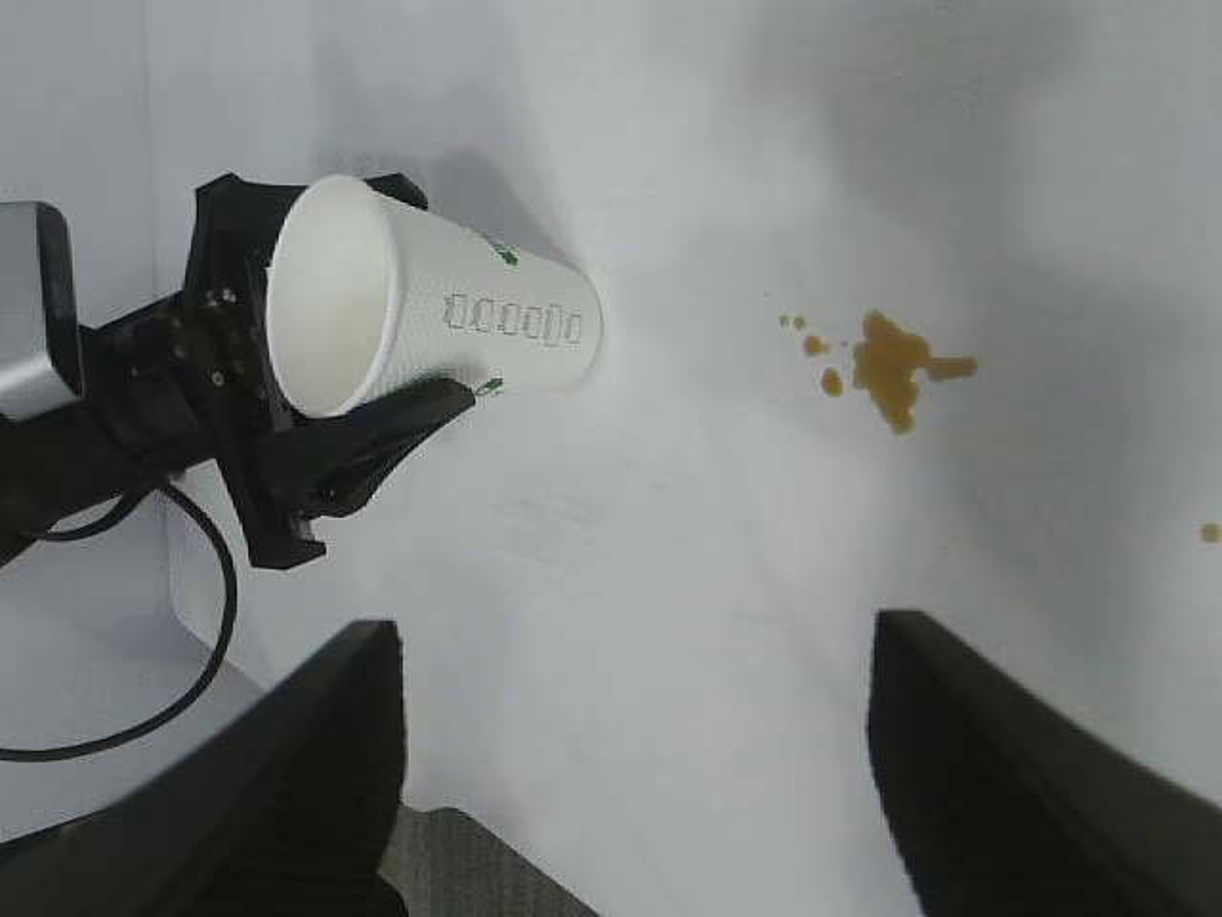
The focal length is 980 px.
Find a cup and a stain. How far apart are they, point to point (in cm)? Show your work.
Cup: at (503, 319), depth ≈ 33.6 cm
Stain: at (888, 358), depth ≈ 30.9 cm
Difference in the image plane ≈ 12.6 cm
Depth difference = 33.6 - 30.9 = 2.7 cm
Distance = sqrt(difference in the image plane^2 + depth difference^2) = sqrt(12.6^2 + 2.7^2) = 12.9 cm
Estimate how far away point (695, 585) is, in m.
0.373
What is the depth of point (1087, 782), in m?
0.081
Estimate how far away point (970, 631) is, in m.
0.299
